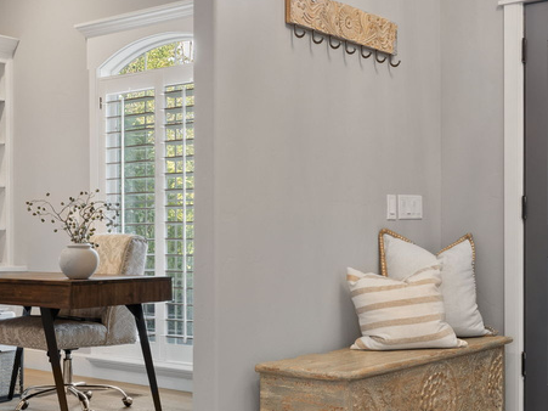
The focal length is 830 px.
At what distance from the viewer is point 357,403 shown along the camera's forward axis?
273 cm

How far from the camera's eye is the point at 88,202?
581 cm

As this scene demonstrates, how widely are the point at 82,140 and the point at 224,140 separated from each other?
10.5 ft

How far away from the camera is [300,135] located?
3240mm

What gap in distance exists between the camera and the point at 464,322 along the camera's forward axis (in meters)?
3.52

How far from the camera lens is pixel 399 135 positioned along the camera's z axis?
3.75 metres

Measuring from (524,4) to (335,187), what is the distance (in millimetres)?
1278

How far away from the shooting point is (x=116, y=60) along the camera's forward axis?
5.77 m

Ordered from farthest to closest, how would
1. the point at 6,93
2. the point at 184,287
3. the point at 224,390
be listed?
1. the point at 6,93
2. the point at 184,287
3. the point at 224,390

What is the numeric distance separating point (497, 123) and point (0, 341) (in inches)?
106

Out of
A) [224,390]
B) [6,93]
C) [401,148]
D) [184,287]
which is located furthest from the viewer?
[6,93]

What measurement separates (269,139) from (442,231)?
1.28 metres

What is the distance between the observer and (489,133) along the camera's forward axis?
3.83 metres

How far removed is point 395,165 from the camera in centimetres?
372

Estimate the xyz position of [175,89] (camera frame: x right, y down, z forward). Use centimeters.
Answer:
(-61, -73, 542)

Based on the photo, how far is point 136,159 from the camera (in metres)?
5.62

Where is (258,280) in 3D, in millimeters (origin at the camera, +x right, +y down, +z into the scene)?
(-53, 271, 3033)

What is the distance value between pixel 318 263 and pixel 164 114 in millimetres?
2464

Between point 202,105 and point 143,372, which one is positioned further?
point 143,372

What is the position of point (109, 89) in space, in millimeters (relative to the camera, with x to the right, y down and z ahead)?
(-1075, -772, 5777)

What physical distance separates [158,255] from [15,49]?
2114mm
